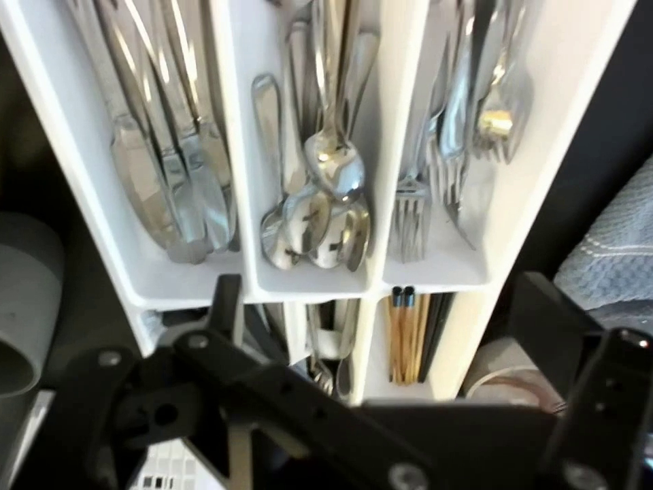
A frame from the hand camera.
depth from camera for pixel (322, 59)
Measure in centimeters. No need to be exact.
Close to 27 cm.
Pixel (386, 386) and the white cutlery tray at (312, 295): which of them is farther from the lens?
I think pixel (386, 386).
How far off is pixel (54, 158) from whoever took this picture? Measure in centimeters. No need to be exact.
It's about 31 cm away.
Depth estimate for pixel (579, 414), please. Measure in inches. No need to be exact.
I'd estimate 3 in.
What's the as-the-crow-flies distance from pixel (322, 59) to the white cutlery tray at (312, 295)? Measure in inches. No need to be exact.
Straight line: 7 in.
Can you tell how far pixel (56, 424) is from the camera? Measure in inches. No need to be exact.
Roughly 3 in from the viewpoint.
